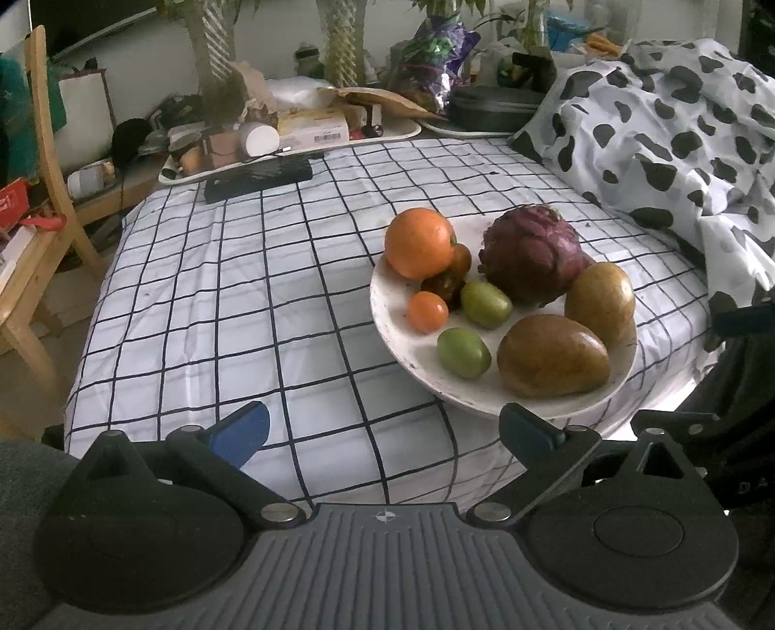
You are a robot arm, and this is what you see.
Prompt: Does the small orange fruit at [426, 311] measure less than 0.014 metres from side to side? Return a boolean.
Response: False

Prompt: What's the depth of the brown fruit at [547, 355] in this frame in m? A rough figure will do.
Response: 0.19

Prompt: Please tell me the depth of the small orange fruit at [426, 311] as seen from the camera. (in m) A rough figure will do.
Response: 0.24

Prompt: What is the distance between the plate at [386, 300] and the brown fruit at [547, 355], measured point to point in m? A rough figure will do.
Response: 0.11

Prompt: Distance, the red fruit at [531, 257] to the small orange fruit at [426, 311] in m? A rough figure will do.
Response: 0.08

